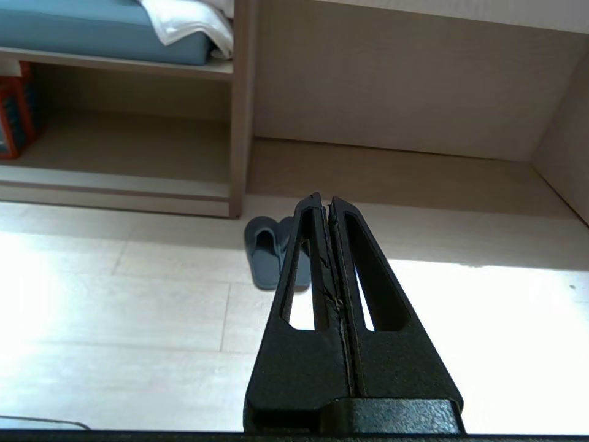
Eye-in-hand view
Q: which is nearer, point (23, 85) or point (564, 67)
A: Point (23, 85)
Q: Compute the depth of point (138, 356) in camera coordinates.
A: About 79.8 cm
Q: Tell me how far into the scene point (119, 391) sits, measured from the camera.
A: About 73.8 cm
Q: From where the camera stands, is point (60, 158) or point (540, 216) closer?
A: Point (60, 158)
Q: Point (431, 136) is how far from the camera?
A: About 159.7 cm
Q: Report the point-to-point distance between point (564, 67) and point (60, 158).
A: About 174.8 cm
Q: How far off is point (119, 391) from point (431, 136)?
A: About 139.8 cm
